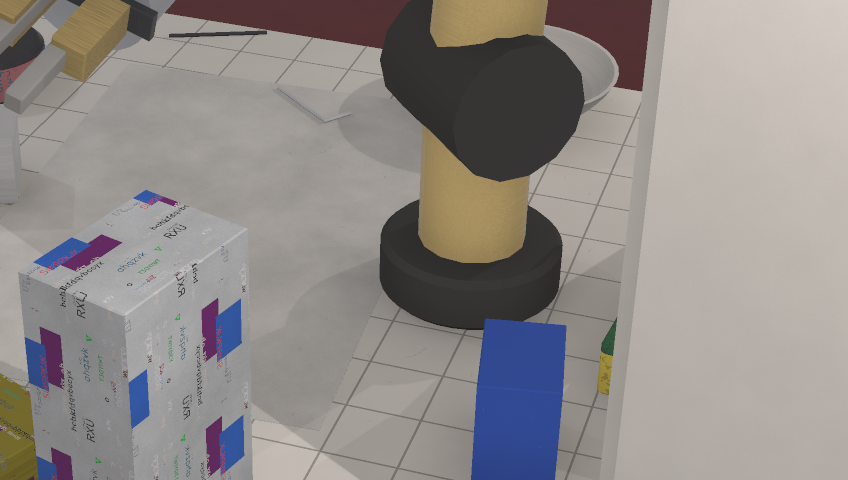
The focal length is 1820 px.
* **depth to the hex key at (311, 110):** 1317 mm
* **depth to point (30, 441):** 948 mm
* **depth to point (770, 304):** 739 mm
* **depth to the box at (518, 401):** 937 mm
